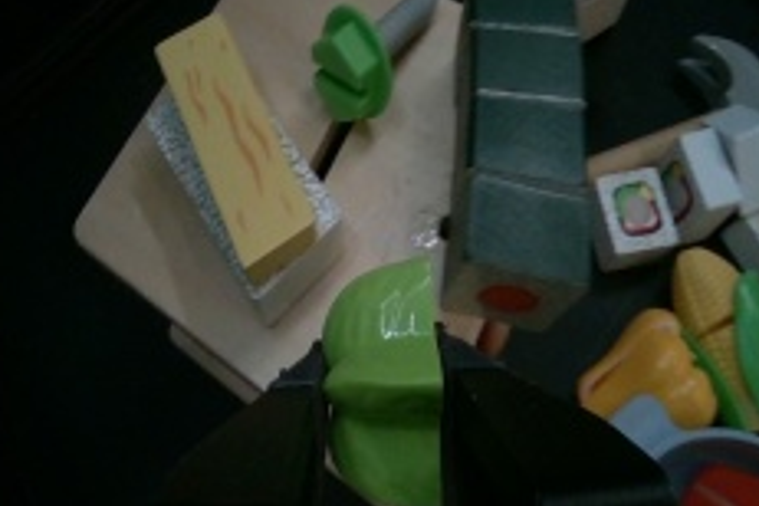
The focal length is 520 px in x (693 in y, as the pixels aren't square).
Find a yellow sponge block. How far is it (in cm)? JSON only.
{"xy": [267, 218], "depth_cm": 16.2}
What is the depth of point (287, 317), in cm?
18.8
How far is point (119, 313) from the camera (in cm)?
30.3
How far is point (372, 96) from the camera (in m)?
0.19
